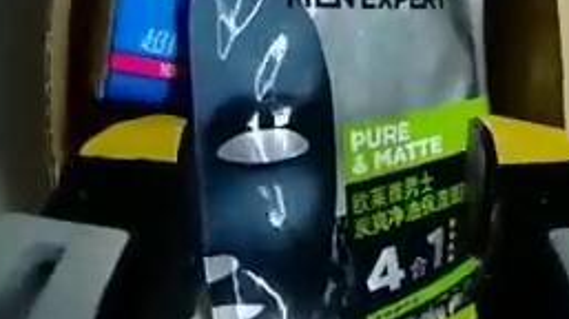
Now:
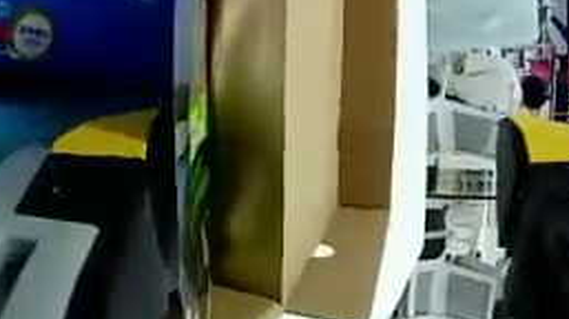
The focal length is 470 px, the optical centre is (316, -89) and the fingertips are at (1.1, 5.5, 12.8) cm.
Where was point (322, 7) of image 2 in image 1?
out of view
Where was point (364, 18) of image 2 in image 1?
out of view
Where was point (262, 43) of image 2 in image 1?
[536, 55]
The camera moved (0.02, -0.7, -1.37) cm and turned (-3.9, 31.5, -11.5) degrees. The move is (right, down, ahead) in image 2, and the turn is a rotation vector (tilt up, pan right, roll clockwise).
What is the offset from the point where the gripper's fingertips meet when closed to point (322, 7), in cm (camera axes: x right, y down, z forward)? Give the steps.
Same point in image 1: out of view, so can't triangulate
Depth ~ 26.2 cm
Right of the camera = (x - centre x) * depth / focal length = (322 - 316) * 26.2 / 470 = 0.3 cm
Down from the camera = (y - centre y) * depth / focal length = (7 - (-89)) * 26.2 / 470 = 5.4 cm
Offset = (right, down, depth) - fingertips = (0.3, 5.4, 26.2) - (1.1, 5.5, 12.8) = (-0.8, -0.1, 13.4) cm
Between the fingers? no
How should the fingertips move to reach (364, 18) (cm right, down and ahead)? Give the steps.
Same point in image 1: out of view, so can't triangulate
Depth ~ 32.8 cm
Right of the camera = (x - centre x) * depth / focal length = (364 - 316) * 32.8 / 470 = 3.3 cm
Down from the camera = (y - centre y) * depth / focal length = (18 - (-89)) * 32.8 / 470 = 7.5 cm
Offset = (right, down, depth) - fingertips = (3.3, 7.5, 32.8) - (1.1, 5.5, 12.8) = (2.2, 2.0, 20.0) cm
Between the fingers? no
